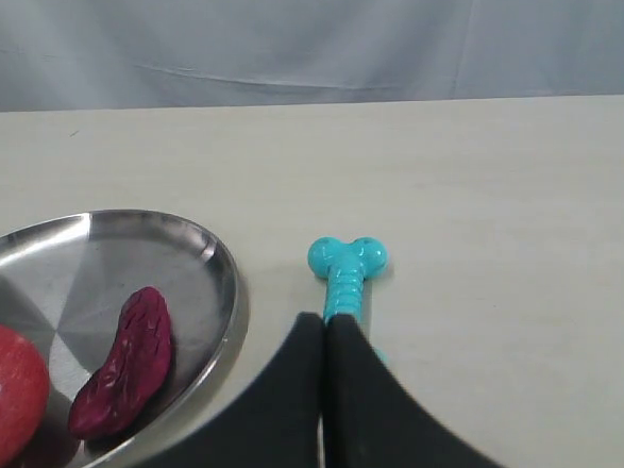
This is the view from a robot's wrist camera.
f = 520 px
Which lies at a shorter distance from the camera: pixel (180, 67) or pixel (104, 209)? Pixel (104, 209)
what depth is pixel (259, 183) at About 0.526 m
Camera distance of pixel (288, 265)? About 0.419 m
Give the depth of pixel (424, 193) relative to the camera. About 0.489 m
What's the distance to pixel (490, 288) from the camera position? About 0.382 m
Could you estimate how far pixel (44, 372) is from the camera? About 0.299 m
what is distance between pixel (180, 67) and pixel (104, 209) About 0.651 m
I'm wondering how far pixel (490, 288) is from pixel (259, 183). About 0.249 m
